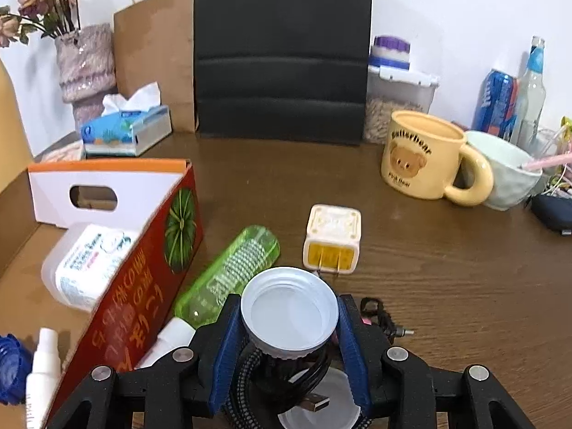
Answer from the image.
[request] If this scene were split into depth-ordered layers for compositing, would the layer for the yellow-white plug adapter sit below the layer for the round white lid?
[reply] Yes
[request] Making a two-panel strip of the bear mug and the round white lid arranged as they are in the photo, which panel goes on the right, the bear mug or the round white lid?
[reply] The bear mug
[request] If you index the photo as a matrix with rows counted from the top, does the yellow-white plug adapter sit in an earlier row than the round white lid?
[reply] Yes
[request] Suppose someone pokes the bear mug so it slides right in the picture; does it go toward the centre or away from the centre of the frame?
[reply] Away from the centre
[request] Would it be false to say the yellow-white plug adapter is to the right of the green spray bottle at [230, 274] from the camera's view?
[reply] No
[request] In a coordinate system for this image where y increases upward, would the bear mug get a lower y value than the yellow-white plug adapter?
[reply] No
